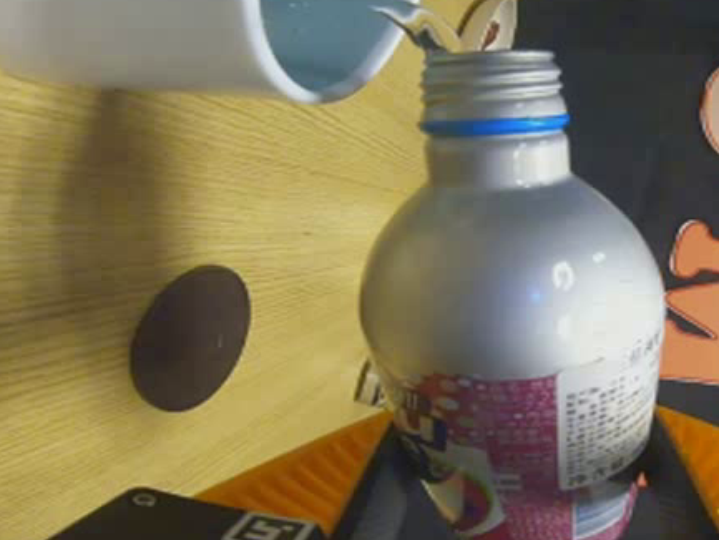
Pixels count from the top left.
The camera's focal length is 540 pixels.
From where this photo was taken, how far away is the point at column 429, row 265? That's 3.9 inches.
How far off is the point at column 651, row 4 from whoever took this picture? 24.9 inches, roughly.
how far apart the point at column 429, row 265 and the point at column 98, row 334 Roughly 7.6 inches in a straight line.
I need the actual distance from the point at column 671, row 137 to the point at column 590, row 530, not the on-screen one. Roughly 28.6 inches.
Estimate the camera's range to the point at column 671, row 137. It's 25.8 inches away.
